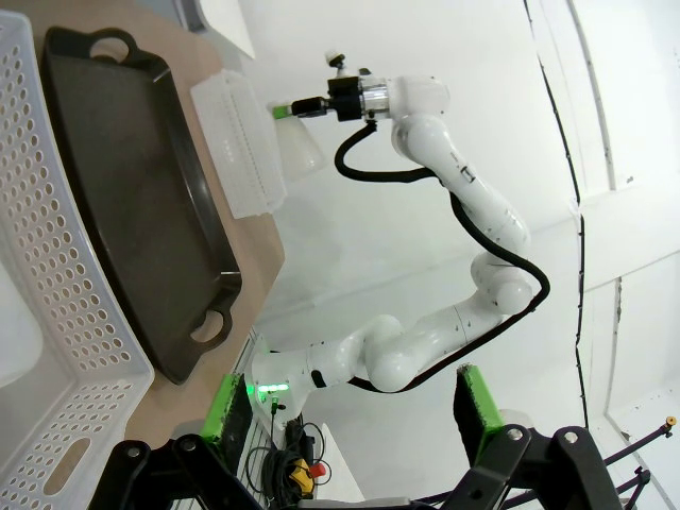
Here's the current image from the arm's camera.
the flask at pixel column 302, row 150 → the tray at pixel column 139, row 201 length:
39.2 centimeters
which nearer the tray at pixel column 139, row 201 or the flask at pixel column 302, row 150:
The tray
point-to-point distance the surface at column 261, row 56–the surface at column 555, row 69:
103.1 centimeters
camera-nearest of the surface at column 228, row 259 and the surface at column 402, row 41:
The surface at column 228, row 259
